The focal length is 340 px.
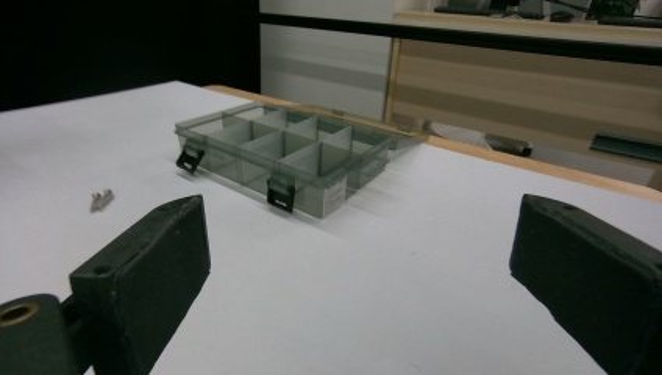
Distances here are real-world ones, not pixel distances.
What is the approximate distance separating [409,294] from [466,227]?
0.334 ft

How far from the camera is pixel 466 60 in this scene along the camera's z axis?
128.3 centimetres

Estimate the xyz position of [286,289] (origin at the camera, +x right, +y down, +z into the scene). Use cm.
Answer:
(-2.8, 6.6, 21.8)

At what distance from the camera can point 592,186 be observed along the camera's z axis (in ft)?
1.20

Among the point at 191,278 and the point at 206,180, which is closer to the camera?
the point at 191,278

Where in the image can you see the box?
(274,150)

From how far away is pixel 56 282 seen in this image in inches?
8.41

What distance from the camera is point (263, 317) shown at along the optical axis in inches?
7.79

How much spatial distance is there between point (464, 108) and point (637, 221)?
1.13m

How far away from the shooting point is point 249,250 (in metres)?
0.25

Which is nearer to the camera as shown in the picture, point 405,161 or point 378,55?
point 405,161

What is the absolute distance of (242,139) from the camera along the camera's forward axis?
0.38 metres

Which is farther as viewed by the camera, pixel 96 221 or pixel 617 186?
pixel 617 186

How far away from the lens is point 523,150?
1.88m

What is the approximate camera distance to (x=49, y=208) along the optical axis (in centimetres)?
28.3

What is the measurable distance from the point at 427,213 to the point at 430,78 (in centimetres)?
122.2

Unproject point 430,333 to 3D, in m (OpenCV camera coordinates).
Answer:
(0.057, 0.084, 0.194)

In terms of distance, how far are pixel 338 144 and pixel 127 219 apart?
0.676 feet
